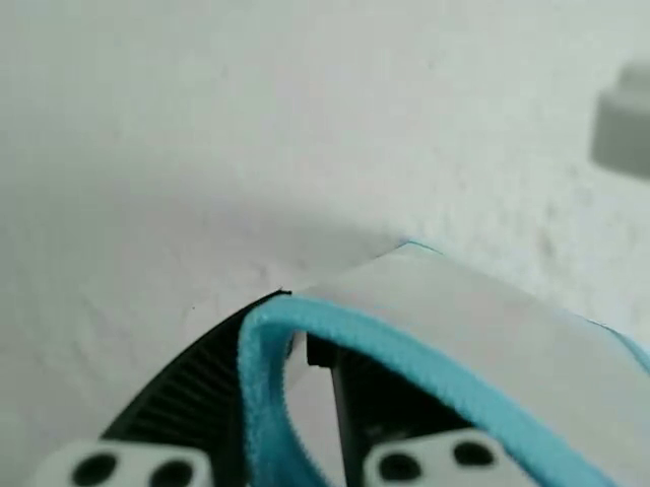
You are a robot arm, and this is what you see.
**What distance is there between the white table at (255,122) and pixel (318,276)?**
Approx. 9 cm

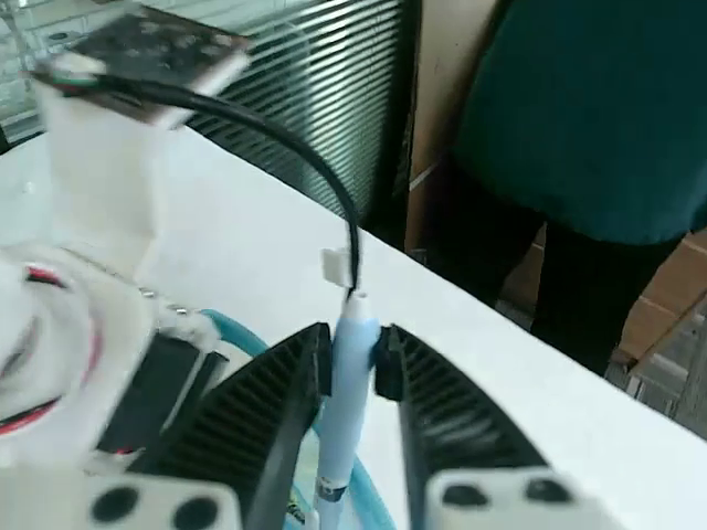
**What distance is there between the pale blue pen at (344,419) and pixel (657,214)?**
Approx. 68 cm

